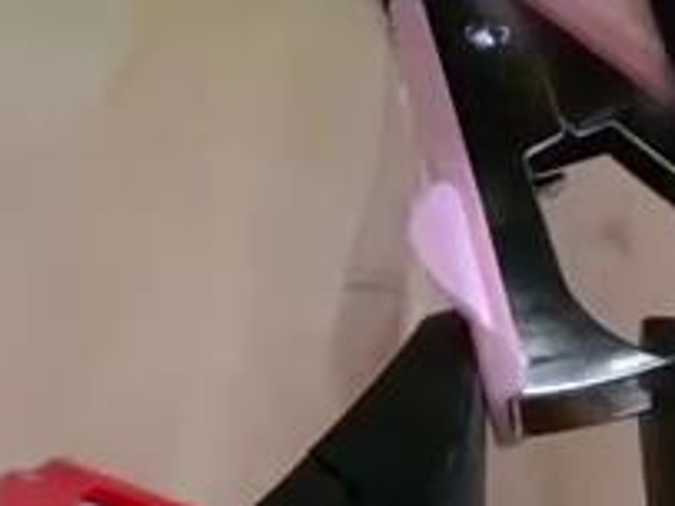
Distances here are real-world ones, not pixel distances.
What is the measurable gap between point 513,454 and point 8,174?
149 mm

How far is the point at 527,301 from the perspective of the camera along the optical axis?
100 mm

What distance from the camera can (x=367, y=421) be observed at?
0.083 metres

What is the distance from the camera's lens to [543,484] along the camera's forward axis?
0.714 feet

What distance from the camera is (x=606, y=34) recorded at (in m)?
0.116

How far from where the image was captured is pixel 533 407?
9.4cm

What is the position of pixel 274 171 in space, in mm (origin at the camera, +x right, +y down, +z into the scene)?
(-15, -21, 283)

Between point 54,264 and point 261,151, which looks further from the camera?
point 261,151

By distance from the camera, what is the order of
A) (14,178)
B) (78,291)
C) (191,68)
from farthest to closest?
(191,68)
(14,178)
(78,291)

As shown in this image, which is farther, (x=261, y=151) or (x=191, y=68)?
(x=191, y=68)

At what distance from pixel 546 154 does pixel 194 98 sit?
0.203 m

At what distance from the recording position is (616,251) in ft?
0.850

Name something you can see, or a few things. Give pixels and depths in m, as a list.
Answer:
- pink staple remover (537, 244): 0.104 m

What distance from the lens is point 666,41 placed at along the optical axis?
0.313 ft

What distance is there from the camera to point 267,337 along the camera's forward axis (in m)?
0.246

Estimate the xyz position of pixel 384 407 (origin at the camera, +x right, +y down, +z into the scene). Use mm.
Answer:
(4, 12, 85)

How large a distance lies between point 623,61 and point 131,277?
0.169m
